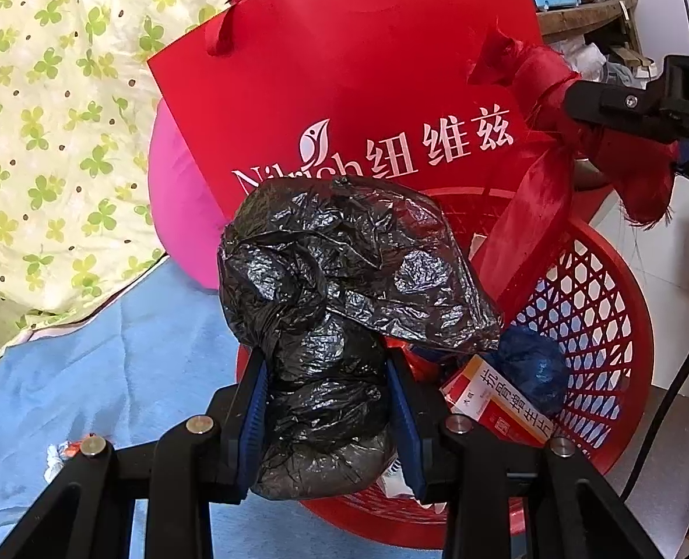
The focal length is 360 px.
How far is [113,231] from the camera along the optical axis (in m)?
0.829

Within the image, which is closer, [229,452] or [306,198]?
[229,452]

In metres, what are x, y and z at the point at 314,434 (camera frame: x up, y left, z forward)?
(-0.044, 0.008, 0.095)

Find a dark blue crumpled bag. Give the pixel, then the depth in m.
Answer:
(533, 367), 0.221 m

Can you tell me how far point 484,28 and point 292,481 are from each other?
306 millimetres

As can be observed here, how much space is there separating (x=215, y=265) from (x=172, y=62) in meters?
0.328

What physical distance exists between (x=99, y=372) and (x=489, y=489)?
2.047ft

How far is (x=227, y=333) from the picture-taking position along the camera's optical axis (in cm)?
44.7

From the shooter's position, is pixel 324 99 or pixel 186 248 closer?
pixel 324 99

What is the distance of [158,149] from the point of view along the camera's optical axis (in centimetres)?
55.4

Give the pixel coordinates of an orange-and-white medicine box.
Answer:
(504, 408)

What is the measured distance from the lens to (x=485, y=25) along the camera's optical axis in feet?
0.686

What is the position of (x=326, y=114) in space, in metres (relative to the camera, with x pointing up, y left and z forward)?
(0.131, 0.013, 0.261)

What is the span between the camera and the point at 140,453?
6.7cm

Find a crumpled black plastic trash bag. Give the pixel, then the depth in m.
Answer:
(341, 286), 0.105 m

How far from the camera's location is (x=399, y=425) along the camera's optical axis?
0.293 ft

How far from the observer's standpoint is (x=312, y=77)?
240 mm

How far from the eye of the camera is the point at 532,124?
0.518ft

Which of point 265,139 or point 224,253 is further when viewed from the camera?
point 265,139

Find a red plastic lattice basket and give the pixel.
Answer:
[597,309]

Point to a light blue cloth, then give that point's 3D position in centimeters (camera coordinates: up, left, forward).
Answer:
(90, 391), at (-19.1, 41.1, 45.6)

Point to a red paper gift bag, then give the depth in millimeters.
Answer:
[347, 88], 244 millimeters
